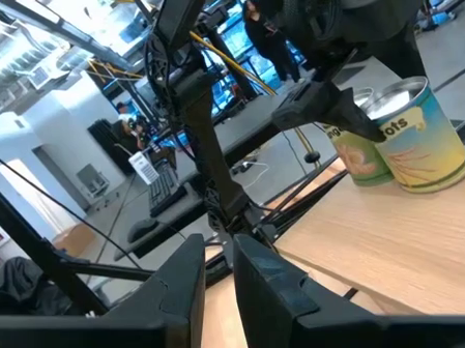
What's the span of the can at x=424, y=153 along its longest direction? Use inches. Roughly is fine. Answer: 5
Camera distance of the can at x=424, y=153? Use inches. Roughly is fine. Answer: 13
